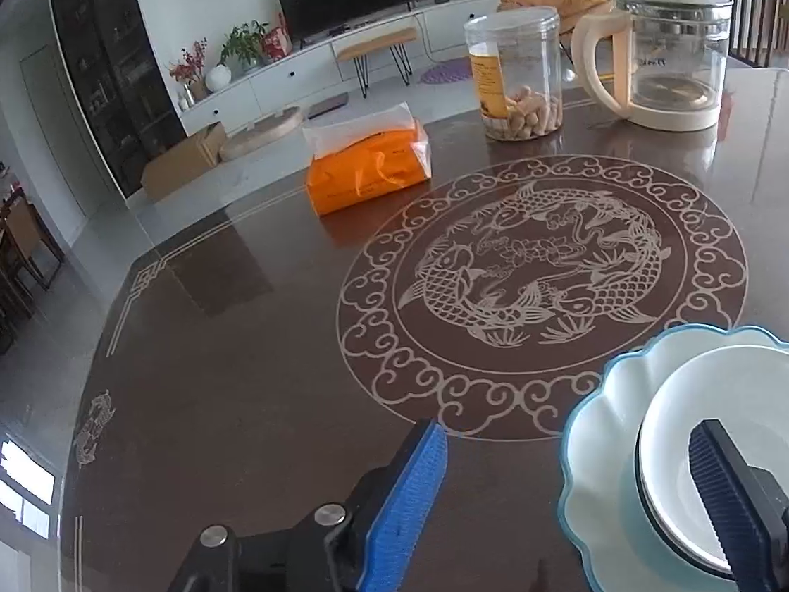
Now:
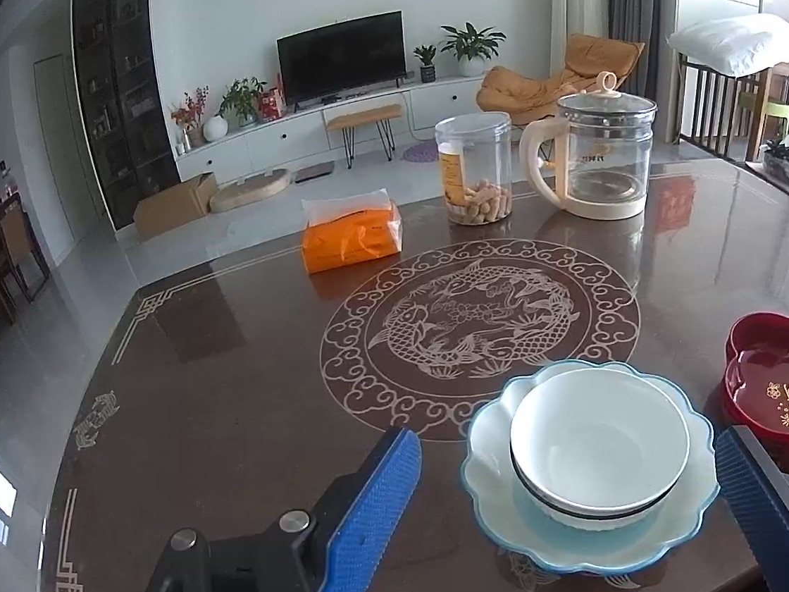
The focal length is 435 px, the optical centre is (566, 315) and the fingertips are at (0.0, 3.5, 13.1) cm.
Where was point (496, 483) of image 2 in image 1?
[607, 520]
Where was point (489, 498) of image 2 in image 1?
[600, 546]
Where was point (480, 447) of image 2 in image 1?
[582, 468]
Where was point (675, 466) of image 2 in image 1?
out of view
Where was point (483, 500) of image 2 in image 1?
[594, 553]
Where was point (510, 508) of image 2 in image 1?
[631, 560]
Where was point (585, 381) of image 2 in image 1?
[730, 365]
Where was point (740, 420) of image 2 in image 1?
out of view
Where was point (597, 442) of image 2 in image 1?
[749, 454]
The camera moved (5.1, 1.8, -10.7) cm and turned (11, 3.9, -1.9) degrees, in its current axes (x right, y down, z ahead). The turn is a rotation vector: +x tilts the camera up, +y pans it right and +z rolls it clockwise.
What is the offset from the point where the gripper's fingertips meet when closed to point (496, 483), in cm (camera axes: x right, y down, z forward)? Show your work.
In image 1: (607, 520)
Lens distortion: noticeable, but triangulation still works here
With the camera's turn undone = (607, 520) rotated by (-11, -3.9, 1.9) degrees = (571, 634)
Parallax in y = 634 - 483 = 151 px
Pixels from centre = 634 - 315 = 319 px
Depth = (focal length * move down - pixels from centre * move ahead) / parallax = (435 * 1.8 - 319 * (-10.7)) / 151 = (783 - (-3413.3)) / 151 = 4196.3 / 151 = 27.8 cm
Right of the camera ~ -4.7 cm
Down from the camera ~ 11.4 cm
Offset = (right, down, depth) - fingertips = (-4.7, 11.4, 27.8) - (0.0, 3.5, 13.1) = (-4.7, 7.9, 14.7) cm
Between the fingers? no
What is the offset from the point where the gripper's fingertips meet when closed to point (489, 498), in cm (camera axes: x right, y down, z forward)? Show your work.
In image 1: (600, 546)
Lens distortion: noticeable, but triangulation still works here
With the camera's turn undone = (600, 546) rotated by (-11, -3.9, 1.9) degrees = (563, 667)
Parallax in y = 667 - 498 = 169 px
Pixels from centre = 667 - 315 = 352 px
Depth = (focal length * move down - pixels from centre * move ahead) / parallax = (435 * 1.8 - 352 * (-10.7)) / 169 = (783 - (-3766.4)) / 169 = 4549.4 / 169 = 26.9 cm
Right of the camera ~ -5.1 cm
Down from the camera ~ 12.2 cm
Offset = (right, down, depth) - fingertips = (-5.1, 12.2, 26.9) - (0.0, 3.5, 13.1) = (-5.1, 8.7, 13.8) cm
Between the fingers? no
